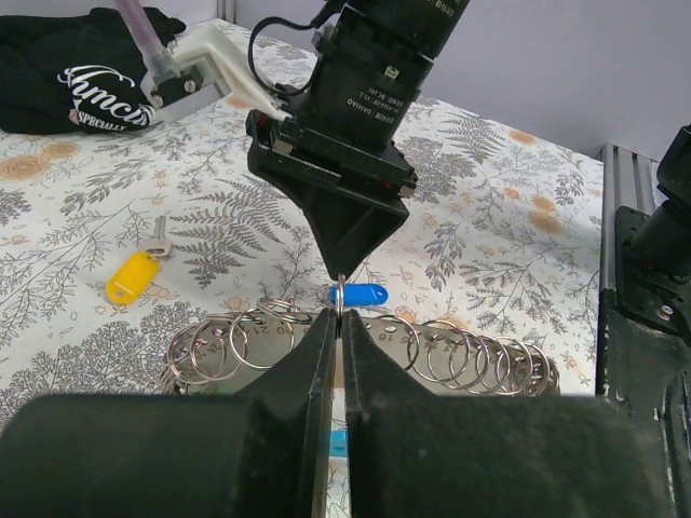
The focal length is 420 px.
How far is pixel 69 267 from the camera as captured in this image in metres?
0.309

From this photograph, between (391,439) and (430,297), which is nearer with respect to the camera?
(391,439)

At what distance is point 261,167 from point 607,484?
0.697 feet

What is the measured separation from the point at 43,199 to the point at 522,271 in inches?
17.10

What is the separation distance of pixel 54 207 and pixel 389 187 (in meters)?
0.289

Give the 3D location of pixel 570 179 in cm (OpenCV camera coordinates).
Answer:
(29.8, -11.3, 55.8)

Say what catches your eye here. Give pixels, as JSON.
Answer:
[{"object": "grey strap", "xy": [454, 362]}, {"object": "thin metal ring", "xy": [341, 294]}]

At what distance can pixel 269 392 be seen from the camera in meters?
0.078

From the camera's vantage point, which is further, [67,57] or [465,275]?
[67,57]

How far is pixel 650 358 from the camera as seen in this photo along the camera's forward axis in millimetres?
347

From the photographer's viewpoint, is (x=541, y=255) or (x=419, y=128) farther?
(x=419, y=128)

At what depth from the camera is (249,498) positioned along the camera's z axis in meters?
0.035

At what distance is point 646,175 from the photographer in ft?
2.001

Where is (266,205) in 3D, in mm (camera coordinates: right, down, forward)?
(-79, -56, 403)

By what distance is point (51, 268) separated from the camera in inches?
12.01

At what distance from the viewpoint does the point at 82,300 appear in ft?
0.953

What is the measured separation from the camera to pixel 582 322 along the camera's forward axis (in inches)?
14.44

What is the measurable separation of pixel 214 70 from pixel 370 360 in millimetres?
169
